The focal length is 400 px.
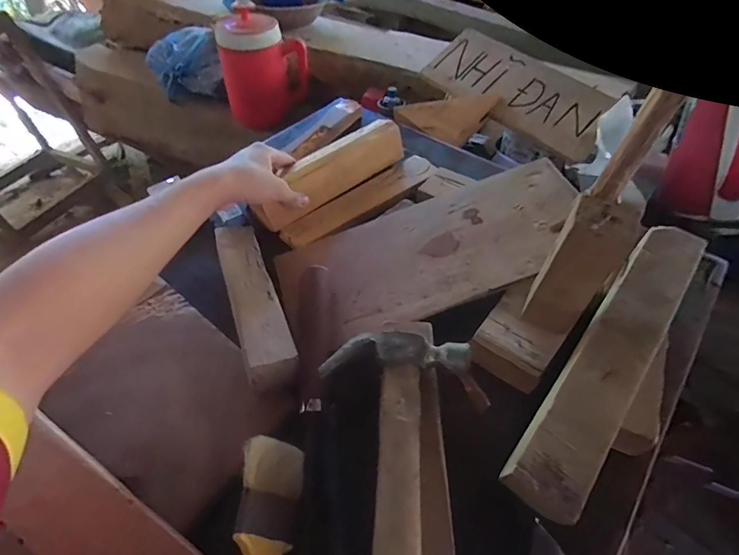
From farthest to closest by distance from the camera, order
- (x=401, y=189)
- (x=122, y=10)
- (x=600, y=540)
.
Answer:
(x=122, y=10)
(x=401, y=189)
(x=600, y=540)

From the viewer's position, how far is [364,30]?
3.486ft

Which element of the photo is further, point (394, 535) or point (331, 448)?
point (331, 448)

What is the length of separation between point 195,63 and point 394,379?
1.04m

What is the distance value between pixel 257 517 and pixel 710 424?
1.06 m

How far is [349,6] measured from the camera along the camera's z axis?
1.62 meters

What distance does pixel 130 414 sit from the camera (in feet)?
1.13

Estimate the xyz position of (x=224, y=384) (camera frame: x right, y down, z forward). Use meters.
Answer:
(-0.131, 0.097, 0.357)

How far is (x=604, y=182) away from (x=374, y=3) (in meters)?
1.61

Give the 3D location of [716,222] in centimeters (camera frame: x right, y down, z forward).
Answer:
(51.7, -8.2, 60.7)

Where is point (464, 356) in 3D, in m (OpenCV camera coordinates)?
(0.077, 0.064, 0.328)

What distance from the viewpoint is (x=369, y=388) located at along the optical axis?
0.35 meters

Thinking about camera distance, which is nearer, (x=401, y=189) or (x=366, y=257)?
(x=366, y=257)

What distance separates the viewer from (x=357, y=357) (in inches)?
14.06

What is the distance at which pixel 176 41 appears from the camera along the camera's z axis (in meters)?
1.05

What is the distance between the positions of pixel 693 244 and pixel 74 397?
0.58 m

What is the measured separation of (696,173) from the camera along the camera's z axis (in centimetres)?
60.5

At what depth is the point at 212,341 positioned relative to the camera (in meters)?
0.38

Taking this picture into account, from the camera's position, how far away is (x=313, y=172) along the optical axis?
504mm

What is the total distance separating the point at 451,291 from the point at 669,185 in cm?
50.0

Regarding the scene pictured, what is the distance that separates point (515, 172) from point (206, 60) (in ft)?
2.93

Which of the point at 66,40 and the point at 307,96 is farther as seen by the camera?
the point at 66,40

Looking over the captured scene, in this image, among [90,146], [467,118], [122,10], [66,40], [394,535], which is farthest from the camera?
[90,146]
